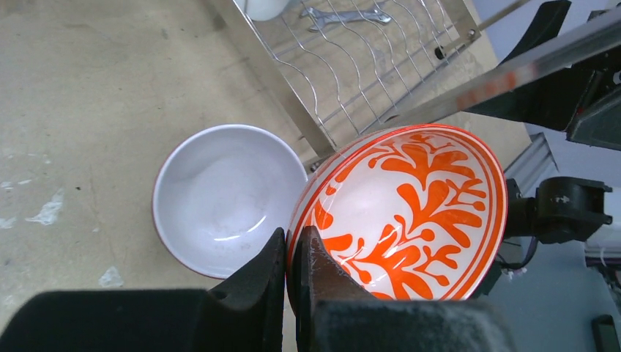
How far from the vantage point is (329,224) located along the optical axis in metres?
0.157

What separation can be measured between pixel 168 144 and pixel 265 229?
0.125 metres

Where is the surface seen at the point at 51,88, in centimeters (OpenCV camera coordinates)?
(-21.7, -7.5, 25.6)

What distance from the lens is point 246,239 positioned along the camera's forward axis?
0.264 meters

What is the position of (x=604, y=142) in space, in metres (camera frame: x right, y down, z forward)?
(0.165, -0.021, 0.177)

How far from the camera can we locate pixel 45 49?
0.258 m

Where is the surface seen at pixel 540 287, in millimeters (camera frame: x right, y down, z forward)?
(430, 207, 593)

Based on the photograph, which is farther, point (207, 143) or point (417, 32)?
point (417, 32)

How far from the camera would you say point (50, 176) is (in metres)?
0.246

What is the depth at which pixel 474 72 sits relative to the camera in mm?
607

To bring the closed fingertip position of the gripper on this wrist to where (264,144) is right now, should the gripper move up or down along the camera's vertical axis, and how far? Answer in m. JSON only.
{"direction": "up", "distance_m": 0.052}

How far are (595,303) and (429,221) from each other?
2.642 ft

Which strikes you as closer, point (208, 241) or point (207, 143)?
point (207, 143)

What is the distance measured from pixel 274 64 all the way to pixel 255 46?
2.5 centimetres

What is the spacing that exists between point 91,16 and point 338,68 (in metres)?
0.273

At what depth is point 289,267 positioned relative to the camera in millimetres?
112

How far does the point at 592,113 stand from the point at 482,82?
0.064 meters

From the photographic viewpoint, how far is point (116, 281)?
0.844 feet

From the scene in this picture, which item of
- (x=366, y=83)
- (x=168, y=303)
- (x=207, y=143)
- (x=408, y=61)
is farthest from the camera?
(x=408, y=61)

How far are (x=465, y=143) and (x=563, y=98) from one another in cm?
17.7

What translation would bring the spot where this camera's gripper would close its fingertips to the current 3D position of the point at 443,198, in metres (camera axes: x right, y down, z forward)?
(0.077, -0.015, 0.020)

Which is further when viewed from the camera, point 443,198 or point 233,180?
point 233,180

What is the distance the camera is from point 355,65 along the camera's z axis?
440 millimetres

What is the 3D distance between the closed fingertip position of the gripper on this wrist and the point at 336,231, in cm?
2.3

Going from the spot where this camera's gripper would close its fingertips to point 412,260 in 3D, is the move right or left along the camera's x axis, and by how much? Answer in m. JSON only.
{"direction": "right", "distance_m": 0.063}

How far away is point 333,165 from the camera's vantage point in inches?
5.06

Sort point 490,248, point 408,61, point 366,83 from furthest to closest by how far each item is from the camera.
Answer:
point 408,61 → point 366,83 → point 490,248
